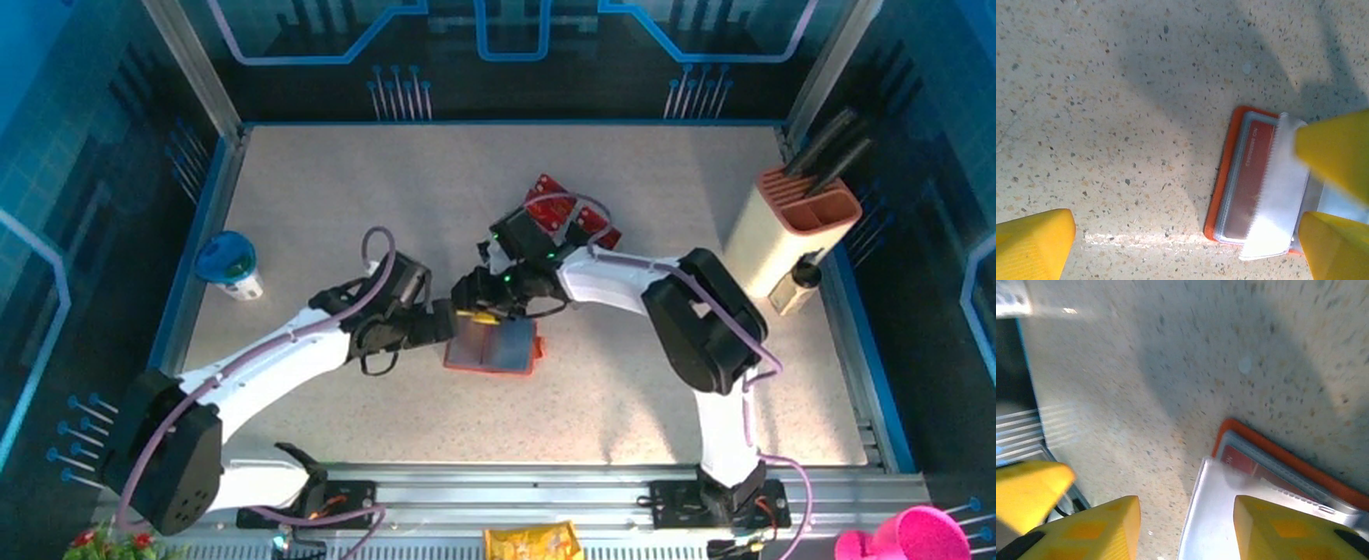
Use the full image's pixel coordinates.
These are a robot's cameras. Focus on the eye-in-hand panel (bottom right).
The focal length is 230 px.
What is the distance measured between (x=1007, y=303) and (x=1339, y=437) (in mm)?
397

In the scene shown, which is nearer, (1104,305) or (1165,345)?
(1165,345)

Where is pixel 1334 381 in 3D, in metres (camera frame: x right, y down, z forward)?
(0.056, -0.015, 0.083)

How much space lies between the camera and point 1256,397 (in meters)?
0.11

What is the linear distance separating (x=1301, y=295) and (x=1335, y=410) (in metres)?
0.04

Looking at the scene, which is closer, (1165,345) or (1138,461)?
(1165,345)

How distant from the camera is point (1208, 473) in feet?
0.42

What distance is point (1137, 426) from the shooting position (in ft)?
0.64

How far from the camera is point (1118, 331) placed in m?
0.18

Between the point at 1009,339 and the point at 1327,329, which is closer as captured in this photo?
the point at 1327,329

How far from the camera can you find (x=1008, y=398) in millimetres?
487

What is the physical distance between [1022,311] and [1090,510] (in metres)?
0.36

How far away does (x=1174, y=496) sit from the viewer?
0.18m

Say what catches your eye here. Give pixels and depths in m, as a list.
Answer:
- card (1214, 513): 0.133 m

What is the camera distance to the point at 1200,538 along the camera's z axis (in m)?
0.14

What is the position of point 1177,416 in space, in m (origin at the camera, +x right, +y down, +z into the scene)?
(-0.003, -0.004, 0.153)

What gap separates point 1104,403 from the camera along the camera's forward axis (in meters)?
0.23

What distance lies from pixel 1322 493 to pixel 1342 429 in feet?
0.09
